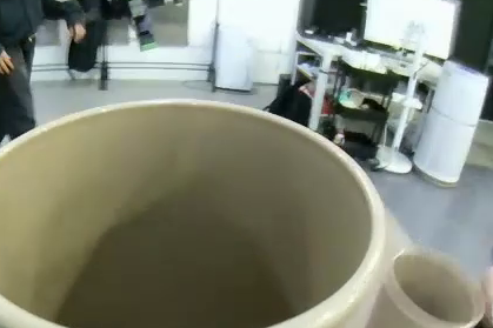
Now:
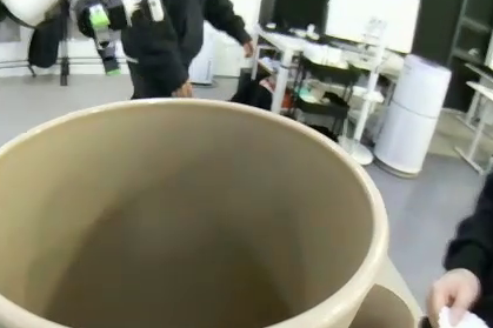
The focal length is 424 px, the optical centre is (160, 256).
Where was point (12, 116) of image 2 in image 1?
[49, 118]
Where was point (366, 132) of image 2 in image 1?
[405, 140]
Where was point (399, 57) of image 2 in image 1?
[437, 63]
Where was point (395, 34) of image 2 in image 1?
[434, 39]
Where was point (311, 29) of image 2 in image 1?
[349, 36]
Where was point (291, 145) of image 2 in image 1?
on the gripper
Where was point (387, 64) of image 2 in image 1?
[425, 70]
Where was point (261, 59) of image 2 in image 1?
[300, 65]
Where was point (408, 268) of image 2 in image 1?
hidden
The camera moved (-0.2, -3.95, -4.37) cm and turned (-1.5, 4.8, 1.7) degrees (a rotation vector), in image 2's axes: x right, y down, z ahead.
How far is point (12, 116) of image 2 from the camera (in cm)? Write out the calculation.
In image 1: (49, 118)
Lens distortion: too large to triangulate
Depth by eye ≈ 294.2 cm
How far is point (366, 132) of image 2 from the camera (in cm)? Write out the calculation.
In image 1: (405, 140)
Lens distortion: too large to triangulate
Depth by eye ≈ 301.5 cm
